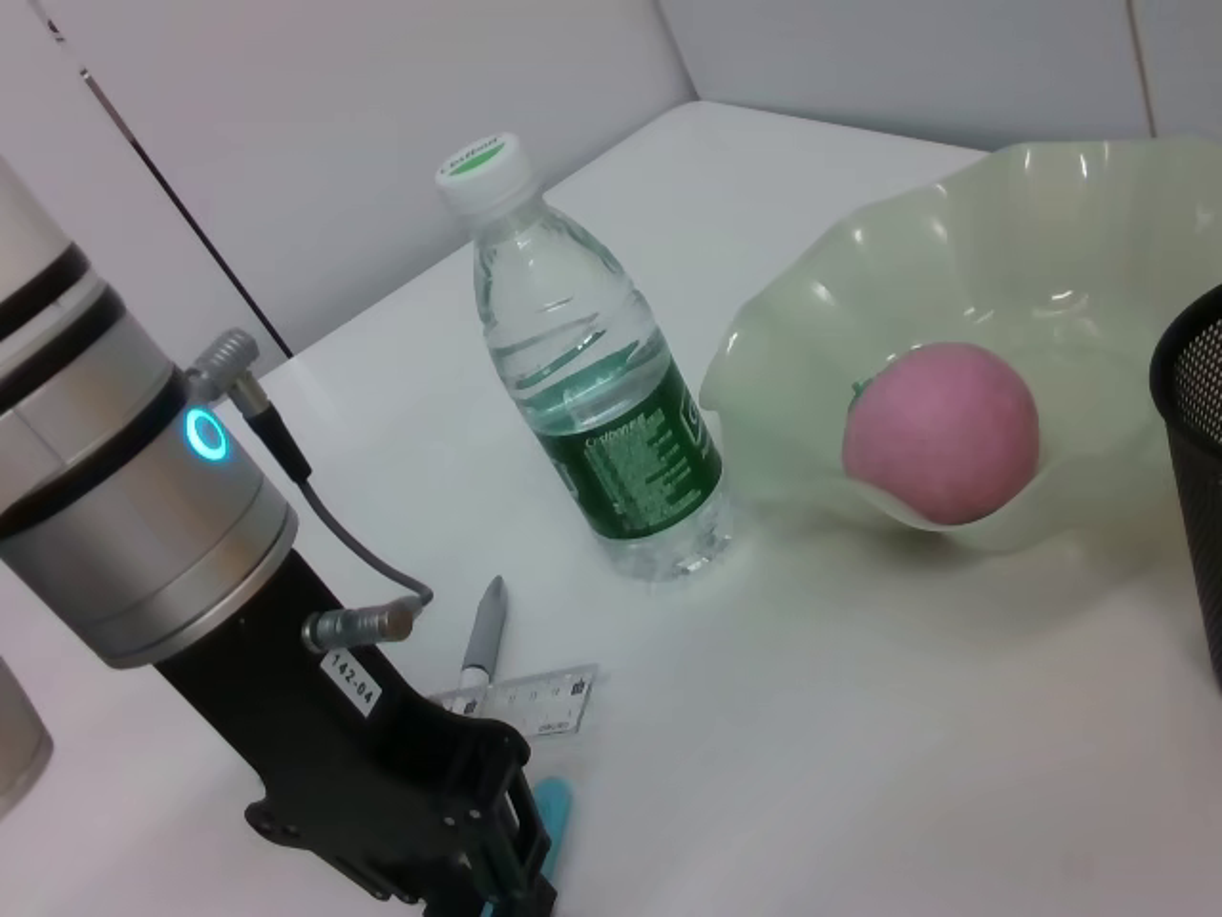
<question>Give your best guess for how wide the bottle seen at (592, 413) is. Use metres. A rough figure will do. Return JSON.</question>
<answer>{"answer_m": 0.06}</answer>
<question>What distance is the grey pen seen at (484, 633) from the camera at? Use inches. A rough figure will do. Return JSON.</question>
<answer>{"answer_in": 18}</answer>
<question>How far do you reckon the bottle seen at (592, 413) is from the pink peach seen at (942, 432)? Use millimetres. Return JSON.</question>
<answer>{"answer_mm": 118}</answer>
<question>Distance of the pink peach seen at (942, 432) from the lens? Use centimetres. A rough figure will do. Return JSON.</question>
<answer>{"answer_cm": 38}</answer>
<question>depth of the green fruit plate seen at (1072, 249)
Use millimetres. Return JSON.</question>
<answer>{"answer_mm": 465}</answer>
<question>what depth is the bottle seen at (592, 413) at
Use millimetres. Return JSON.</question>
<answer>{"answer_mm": 407}</answer>
